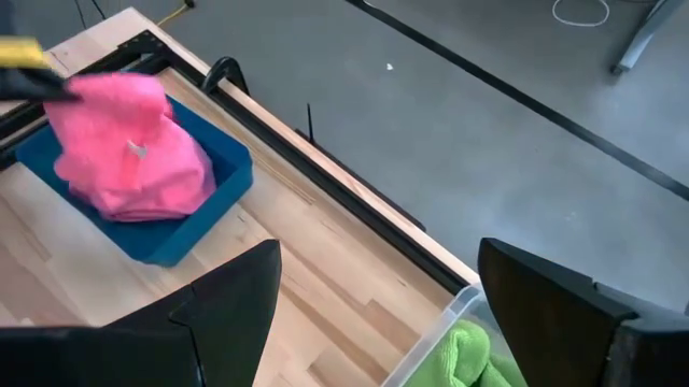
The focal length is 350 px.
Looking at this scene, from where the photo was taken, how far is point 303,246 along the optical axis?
471 mm

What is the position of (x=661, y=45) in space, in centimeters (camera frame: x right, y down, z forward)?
(174.9, -84.4, 195.7)

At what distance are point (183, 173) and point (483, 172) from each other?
1.358 metres

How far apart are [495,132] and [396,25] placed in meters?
0.850

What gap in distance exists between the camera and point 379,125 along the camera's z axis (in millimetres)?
1641

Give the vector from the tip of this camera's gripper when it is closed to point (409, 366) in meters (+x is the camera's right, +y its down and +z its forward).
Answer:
(0.035, 0.115, 0.162)

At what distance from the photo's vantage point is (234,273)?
79 mm

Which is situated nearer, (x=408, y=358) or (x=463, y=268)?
(x=408, y=358)

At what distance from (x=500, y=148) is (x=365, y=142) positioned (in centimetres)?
62.1

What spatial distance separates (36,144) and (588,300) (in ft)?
2.011

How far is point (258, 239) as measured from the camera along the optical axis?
18.64 inches

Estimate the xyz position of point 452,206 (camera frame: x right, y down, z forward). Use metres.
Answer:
(0.425, 0.050, 1.465)

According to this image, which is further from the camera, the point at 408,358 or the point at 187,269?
the point at 187,269

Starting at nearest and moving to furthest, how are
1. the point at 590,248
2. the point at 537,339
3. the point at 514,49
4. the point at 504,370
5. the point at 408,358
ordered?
1. the point at 537,339
2. the point at 408,358
3. the point at 504,370
4. the point at 590,248
5. the point at 514,49

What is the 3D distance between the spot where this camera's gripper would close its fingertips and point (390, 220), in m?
0.370

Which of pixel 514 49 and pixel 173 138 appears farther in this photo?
pixel 514 49

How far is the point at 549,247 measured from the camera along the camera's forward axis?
55.13 inches

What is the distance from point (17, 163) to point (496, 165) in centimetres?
156.0

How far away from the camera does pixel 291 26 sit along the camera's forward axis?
192.5 centimetres

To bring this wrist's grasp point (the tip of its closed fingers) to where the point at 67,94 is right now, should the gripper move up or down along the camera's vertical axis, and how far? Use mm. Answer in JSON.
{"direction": "up", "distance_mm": 121}

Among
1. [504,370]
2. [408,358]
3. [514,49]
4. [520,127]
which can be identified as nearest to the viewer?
[408,358]

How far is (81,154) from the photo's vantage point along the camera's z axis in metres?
0.414

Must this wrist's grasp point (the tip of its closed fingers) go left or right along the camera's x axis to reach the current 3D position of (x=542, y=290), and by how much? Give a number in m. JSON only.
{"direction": "right", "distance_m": 0.031}

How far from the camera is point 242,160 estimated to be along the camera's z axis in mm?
474

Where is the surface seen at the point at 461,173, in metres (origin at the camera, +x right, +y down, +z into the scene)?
(0.484, -0.095, 1.539)

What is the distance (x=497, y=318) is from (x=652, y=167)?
202.7cm

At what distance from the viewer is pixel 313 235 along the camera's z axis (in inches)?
18.82
